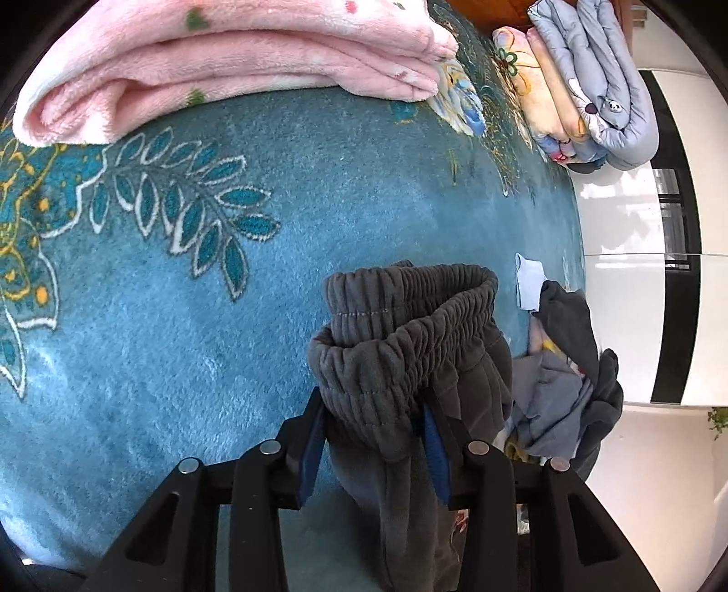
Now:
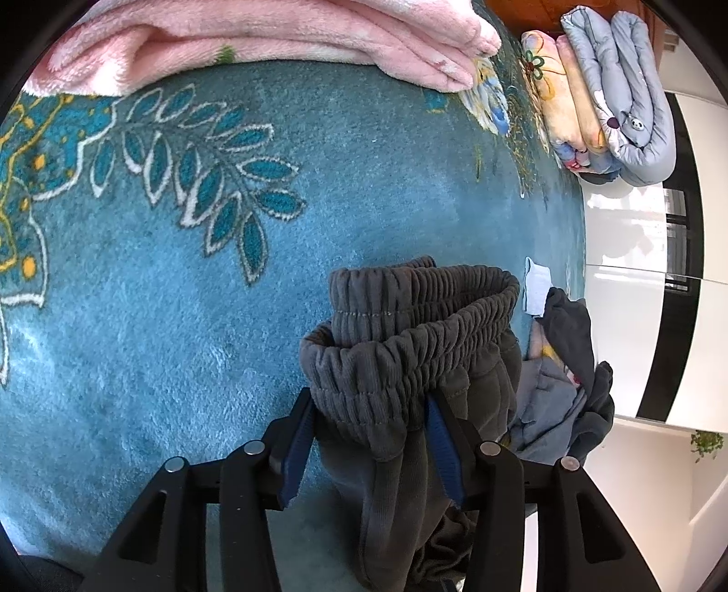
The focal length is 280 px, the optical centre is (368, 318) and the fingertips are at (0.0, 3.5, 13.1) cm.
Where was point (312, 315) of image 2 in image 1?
[294, 325]
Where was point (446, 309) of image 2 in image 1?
[430, 305]
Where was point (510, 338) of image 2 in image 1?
[494, 332]
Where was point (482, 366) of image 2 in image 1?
[468, 360]
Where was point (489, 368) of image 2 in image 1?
[475, 362]
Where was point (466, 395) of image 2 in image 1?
[456, 391]
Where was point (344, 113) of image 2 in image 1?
[310, 136]
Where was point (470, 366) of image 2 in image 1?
[456, 361]
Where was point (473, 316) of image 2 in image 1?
[455, 310]
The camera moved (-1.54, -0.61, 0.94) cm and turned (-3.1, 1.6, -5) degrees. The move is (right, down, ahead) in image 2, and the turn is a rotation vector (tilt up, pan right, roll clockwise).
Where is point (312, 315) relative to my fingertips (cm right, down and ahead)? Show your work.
Match in image 1: (294, 325)
Lens distortion: too large to triangulate
Depth ≈ 13.0 cm
Right of the camera = (x - centre x) · depth / focal length = (312 - 368) · 13.0 / 280 = -2.6 cm
Down from the camera = (y - centre y) · depth / focal length = (315 - 318) · 13.0 / 280 = -0.1 cm
Offset = (right, down, depth) - fingertips = (-2.6, -0.1, 13.0) - (0.0, 3.5, 13.1) = (-2.6, -3.6, -0.1) cm
Between the fingers? no
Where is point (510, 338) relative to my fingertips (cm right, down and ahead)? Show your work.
Match in image 1: (494, 332)
Lens distortion: too large to triangulate
Depth ≈ 15.7 cm
Right of the camera ≈ 8.8 cm
Down from the camera ≈ 1.2 cm
Offset = (right, down, depth) - fingertips = (8.8, 1.2, 15.7) - (0.0, 3.5, 13.1) = (8.8, -2.3, 2.6) cm
Between the fingers? no
